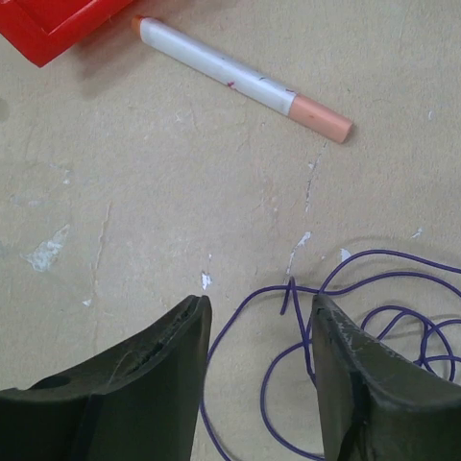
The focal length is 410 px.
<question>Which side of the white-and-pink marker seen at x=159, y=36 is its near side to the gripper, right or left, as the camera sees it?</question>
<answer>Right.</answer>
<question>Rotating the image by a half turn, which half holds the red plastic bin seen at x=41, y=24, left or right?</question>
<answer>Right.</answer>
